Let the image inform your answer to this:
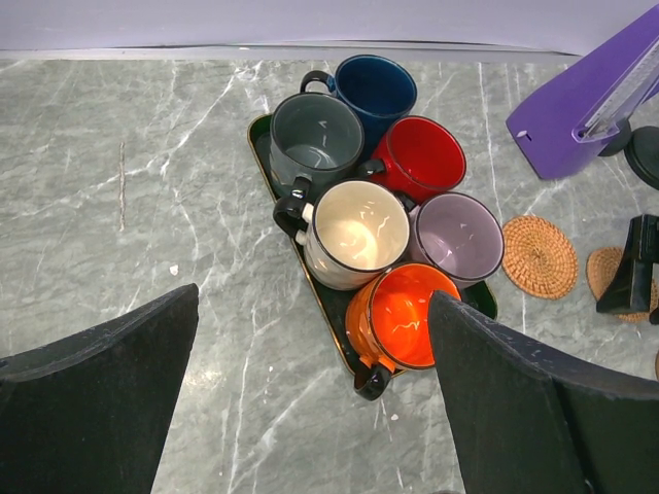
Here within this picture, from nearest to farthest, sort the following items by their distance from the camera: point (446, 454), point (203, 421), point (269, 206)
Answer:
point (203, 421) < point (446, 454) < point (269, 206)

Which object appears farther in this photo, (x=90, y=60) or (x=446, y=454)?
(x=90, y=60)

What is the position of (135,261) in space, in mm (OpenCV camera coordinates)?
(-187, 12, 390)

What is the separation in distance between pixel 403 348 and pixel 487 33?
1.698ft

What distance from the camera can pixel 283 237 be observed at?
1.416ft

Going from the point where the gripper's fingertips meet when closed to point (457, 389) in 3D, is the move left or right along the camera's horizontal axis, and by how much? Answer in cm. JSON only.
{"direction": "right", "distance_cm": 4.3}

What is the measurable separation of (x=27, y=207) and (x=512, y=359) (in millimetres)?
455

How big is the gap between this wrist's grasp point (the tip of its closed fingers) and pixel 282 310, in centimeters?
26.0

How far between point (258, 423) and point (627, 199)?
56.9 centimetres

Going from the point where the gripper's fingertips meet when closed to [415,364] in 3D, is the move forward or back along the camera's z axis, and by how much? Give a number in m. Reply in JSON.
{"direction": "forward", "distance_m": 0.179}

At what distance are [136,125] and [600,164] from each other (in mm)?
620

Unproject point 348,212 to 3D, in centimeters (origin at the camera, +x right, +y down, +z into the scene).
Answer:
(2.0, -3.7, 39.8)

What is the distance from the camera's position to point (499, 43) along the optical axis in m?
0.640

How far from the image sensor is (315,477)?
1.160 feet

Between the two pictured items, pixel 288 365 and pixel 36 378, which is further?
pixel 288 365

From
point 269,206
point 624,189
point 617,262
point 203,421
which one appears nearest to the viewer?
point 203,421

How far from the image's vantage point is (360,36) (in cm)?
57.5

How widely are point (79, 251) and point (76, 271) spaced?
2.0cm

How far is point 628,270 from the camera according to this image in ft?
1.411

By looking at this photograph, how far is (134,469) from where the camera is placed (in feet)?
0.336

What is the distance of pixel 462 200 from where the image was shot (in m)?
0.386

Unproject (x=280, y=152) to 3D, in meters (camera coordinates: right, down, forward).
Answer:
(-0.043, -0.087, 0.363)

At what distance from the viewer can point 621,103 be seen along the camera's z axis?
45.9cm

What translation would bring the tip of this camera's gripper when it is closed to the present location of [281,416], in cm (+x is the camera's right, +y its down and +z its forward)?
(-3.6, 13.4, 21.7)

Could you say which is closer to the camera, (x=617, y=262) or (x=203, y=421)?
(x=203, y=421)

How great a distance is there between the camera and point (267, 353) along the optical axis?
38.4 cm

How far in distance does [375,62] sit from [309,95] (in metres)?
0.095
